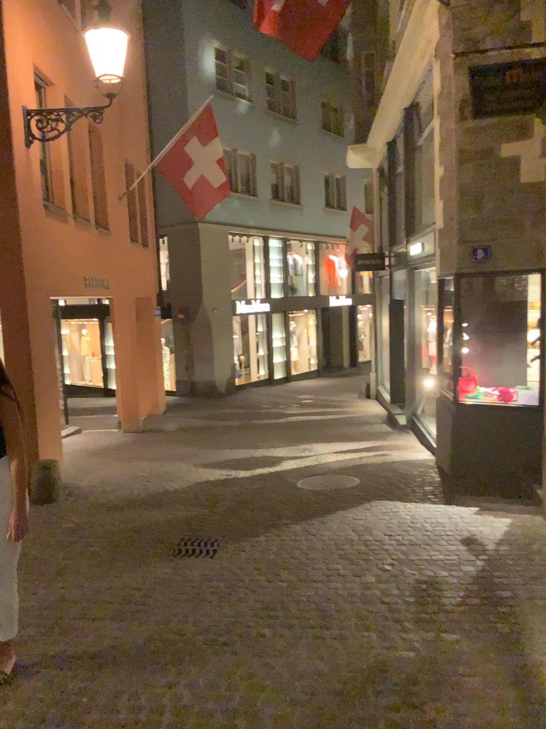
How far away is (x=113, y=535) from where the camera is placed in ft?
16.3

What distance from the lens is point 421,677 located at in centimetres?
280

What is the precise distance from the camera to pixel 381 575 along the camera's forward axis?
4.01 metres

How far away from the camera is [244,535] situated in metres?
4.92

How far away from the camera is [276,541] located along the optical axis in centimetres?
476

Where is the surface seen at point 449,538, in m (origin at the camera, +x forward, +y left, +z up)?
(4.68, -1.37, -1.40)

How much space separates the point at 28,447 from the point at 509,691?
247 centimetres

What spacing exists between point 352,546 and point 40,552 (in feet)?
7.79

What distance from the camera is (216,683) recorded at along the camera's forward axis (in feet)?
9.22

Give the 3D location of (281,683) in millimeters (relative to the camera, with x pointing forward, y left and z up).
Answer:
(2785, -45, -1504)

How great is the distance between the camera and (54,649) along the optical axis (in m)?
3.17

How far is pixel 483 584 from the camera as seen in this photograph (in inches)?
150

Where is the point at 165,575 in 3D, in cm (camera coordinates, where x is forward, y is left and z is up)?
(414, 73, -149)

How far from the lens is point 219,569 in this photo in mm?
4215
